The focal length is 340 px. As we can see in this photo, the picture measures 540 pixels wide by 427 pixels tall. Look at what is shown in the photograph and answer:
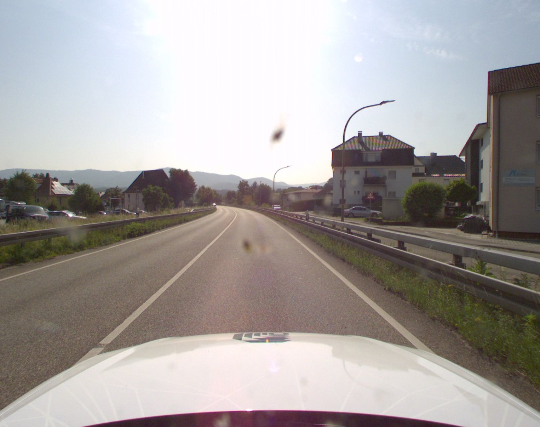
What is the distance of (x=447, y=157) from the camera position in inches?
3007

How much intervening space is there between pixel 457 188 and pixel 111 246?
3594 cm

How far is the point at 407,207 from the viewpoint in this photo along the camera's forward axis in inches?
1319

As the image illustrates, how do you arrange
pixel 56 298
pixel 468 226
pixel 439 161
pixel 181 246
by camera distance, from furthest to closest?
pixel 439 161 → pixel 468 226 → pixel 181 246 → pixel 56 298

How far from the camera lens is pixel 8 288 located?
21.6ft

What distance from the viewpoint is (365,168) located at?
181ft

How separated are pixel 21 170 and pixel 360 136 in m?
59.5

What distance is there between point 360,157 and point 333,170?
4.73m

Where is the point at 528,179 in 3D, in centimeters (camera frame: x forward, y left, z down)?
(2038, -1483, -194)

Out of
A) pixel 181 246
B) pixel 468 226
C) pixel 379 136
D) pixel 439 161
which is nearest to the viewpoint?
pixel 181 246

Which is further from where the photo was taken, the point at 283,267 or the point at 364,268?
the point at 283,267

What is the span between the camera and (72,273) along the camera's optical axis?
800cm

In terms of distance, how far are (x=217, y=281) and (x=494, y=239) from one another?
19.3 m

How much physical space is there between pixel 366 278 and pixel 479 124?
126 ft

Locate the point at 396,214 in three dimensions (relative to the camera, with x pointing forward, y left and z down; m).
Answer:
(37.08, -13.36, 0.01)

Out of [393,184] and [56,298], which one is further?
[393,184]

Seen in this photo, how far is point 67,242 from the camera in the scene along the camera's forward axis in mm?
11615

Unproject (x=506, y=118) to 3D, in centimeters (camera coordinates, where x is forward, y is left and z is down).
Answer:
(2084, -1399, -557)

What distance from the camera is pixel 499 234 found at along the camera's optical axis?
69.1 feet

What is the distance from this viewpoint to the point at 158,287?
6.42 meters

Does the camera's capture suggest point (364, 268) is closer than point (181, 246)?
Yes

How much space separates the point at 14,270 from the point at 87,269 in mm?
1792

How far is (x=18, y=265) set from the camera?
352 inches
